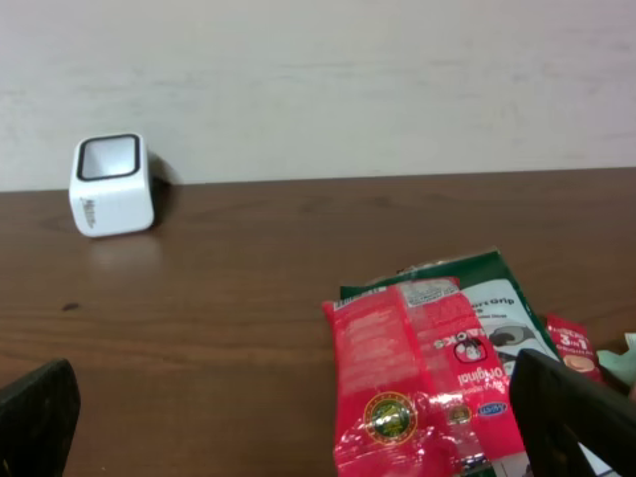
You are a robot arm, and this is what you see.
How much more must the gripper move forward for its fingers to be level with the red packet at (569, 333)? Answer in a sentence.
I'd say 19.1cm.
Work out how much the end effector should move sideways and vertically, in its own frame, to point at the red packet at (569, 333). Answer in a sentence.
Move the gripper 21.1cm to the right and 12.8cm down.
